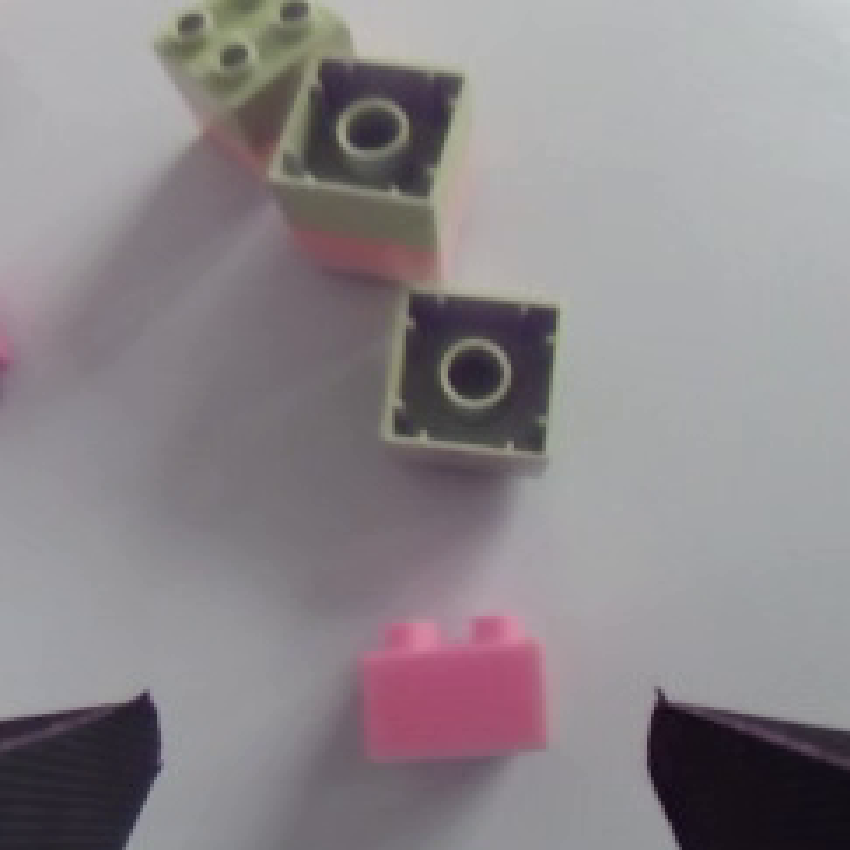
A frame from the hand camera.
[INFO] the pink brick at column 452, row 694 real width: 2.0 centimeters
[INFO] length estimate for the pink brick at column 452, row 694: 3.1 centimeters
